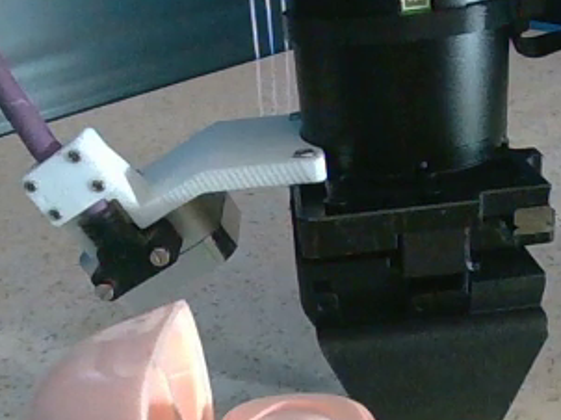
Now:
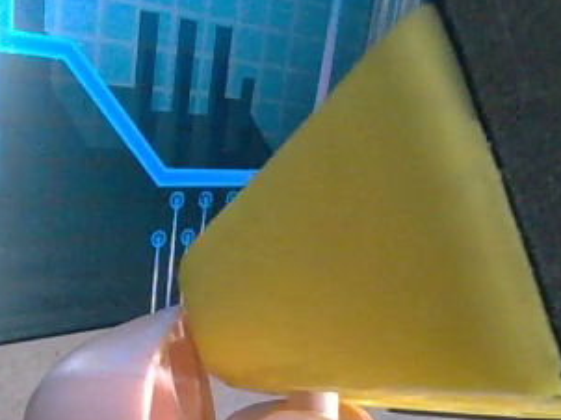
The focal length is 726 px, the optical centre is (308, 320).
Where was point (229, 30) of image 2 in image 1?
out of view
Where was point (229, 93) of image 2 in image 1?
out of view
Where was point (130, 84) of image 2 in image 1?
out of view
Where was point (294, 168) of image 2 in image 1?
moved
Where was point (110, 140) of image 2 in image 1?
out of view
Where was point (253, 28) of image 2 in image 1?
out of view
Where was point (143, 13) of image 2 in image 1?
out of view
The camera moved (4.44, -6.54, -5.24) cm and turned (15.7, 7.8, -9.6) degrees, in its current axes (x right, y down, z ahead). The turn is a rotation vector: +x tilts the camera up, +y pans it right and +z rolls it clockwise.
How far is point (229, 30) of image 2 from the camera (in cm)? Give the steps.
In image 1: out of view, so can't triangulate
Depth ~ 70.7 cm
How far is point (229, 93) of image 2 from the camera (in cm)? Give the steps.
In image 1: out of view, so can't triangulate
Depth ~ 73.2 cm
